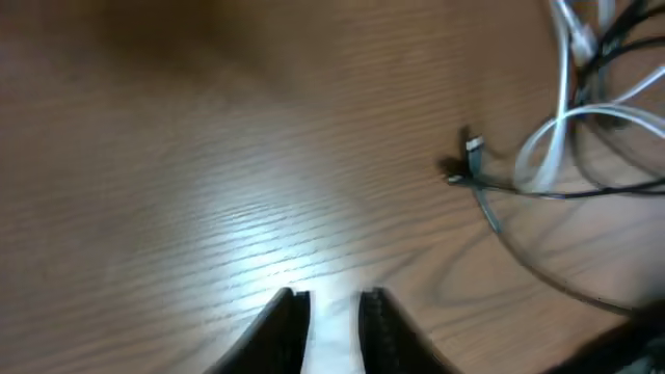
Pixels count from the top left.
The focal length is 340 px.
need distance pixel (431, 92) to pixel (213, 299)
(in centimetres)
17.5 centimetres.
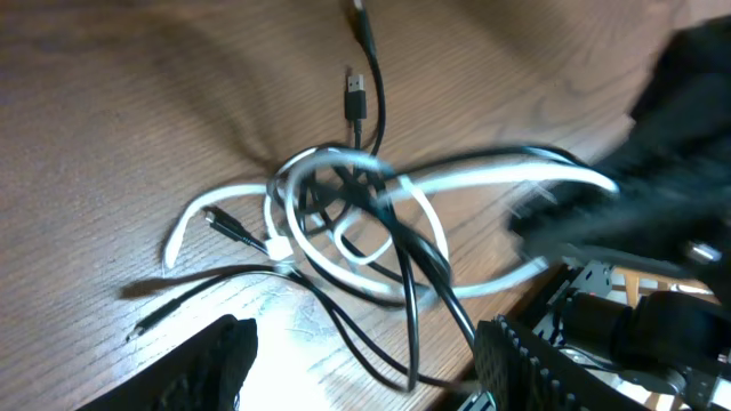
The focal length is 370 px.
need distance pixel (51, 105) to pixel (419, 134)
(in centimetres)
25.2 centimetres.
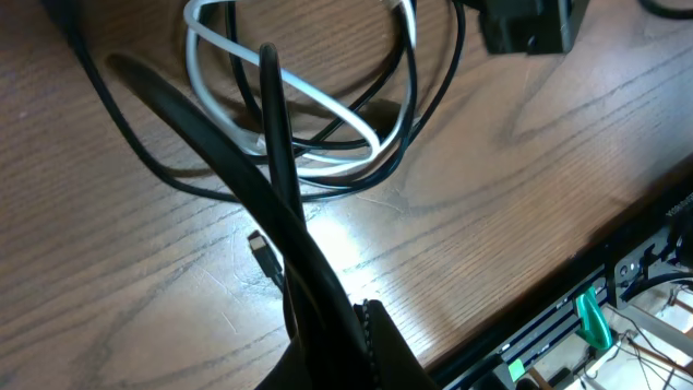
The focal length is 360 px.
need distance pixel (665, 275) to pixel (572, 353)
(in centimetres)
215.0 centimetres.
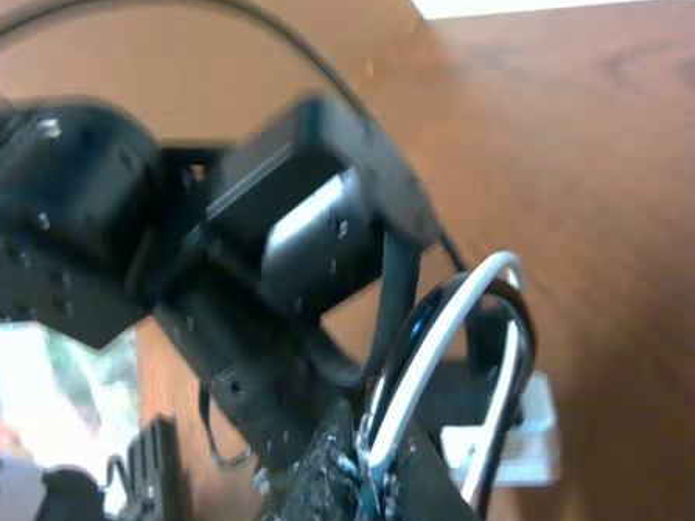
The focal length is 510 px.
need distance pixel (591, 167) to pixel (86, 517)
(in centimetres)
51.1 centimetres.
